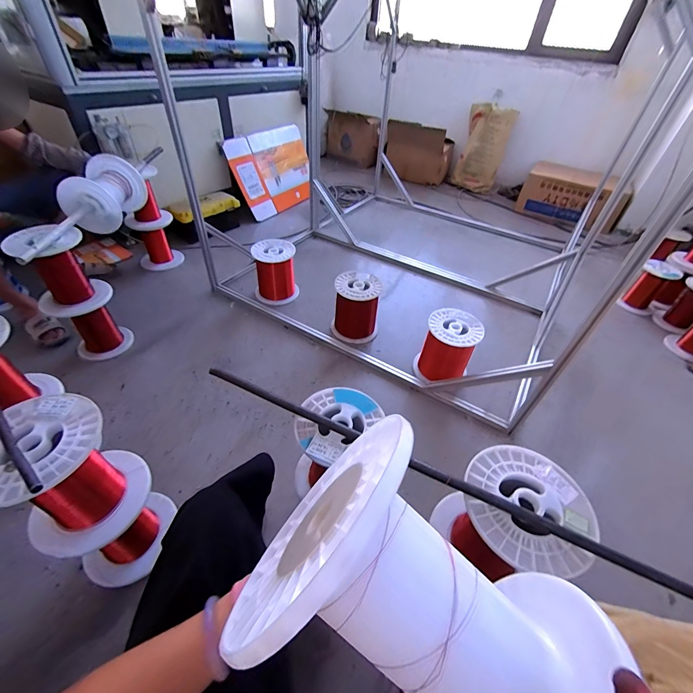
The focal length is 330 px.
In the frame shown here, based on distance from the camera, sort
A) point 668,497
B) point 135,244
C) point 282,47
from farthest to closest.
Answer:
1. point 282,47
2. point 135,244
3. point 668,497

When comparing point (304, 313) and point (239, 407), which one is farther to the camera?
point (304, 313)

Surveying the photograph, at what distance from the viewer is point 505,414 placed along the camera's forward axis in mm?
1183

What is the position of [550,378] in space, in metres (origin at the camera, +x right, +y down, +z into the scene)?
(0.581, 0.093, 0.943)

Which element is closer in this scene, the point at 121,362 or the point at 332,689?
the point at 332,689

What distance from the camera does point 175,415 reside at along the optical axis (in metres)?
1.130

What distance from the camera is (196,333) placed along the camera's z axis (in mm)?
1425

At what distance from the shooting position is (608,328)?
163.3 cm

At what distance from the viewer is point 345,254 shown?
1904 mm

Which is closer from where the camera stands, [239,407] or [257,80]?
[239,407]

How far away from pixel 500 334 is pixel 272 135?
1.950 m

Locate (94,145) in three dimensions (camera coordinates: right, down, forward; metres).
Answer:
(-1.116, -0.892, 1.466)

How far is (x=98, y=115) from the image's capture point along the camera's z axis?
1431mm

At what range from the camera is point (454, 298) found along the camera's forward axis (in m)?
1.712

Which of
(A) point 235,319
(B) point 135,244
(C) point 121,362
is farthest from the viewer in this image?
(B) point 135,244

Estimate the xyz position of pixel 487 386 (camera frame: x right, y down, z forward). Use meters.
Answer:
(0.544, 0.155, 1.273)

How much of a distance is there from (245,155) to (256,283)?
3.309 feet

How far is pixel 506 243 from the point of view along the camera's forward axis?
2268 mm

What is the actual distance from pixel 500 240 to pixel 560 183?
1.929 feet

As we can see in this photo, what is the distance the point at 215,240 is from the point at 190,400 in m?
1.043

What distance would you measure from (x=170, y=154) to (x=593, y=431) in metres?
2.225

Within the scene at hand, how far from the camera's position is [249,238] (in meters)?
2.102

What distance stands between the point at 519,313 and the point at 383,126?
5.426ft
